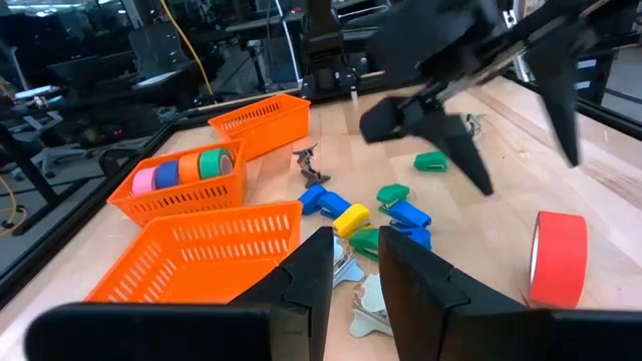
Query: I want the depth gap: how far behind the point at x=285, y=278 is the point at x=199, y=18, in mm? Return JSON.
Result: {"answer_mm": 2528}
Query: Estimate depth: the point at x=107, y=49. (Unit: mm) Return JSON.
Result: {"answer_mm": 2680}
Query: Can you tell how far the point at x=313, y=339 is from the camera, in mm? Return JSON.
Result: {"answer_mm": 62}
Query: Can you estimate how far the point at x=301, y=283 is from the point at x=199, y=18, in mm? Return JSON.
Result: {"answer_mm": 3038}
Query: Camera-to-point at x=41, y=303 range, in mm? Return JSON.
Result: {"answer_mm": 332}
